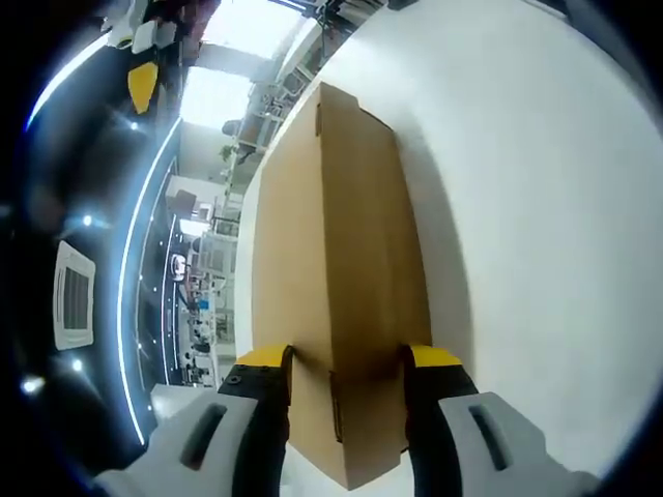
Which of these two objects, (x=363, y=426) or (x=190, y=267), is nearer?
(x=363, y=426)

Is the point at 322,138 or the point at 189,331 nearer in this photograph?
the point at 322,138

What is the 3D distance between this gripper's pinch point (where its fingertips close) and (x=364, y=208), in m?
0.08

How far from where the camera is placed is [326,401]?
0.08 metres

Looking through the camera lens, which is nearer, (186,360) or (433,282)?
(433,282)

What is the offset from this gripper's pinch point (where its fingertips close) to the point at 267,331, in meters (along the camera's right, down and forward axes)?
(-0.057, 0.013, 0.031)

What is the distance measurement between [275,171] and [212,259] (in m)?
2.31

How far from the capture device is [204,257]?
6.520ft

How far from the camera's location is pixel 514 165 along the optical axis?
0.11 m

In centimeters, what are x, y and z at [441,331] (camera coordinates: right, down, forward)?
(7.1, 5.9, 13.9)

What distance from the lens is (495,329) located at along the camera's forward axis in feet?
0.35

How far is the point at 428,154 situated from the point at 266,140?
10.042ft

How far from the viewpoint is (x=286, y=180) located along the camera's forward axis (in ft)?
0.54

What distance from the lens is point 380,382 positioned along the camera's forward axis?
9.7cm

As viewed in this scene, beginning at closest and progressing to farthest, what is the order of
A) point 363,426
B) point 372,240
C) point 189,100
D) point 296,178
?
point 363,426
point 372,240
point 296,178
point 189,100

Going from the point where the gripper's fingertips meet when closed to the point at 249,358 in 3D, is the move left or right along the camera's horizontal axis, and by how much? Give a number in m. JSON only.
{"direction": "left", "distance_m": 0.043}

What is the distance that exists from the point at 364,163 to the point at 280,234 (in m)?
0.08

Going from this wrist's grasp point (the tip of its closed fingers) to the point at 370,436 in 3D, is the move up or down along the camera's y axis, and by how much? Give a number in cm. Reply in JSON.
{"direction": "down", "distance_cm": 4.6}

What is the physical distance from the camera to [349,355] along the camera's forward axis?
9.2cm

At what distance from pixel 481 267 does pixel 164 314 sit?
21.911 ft

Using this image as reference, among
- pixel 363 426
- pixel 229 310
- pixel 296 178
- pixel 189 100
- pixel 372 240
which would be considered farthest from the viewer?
pixel 189 100

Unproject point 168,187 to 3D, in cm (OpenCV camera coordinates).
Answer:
(-519.6, -185.9, 470.1)

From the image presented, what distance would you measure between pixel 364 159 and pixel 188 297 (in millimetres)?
6406

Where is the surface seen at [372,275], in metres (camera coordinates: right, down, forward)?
(0.015, 0.013, 0.116)

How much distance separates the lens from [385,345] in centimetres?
10.7

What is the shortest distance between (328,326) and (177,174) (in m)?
7.62

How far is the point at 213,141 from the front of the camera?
4.69m
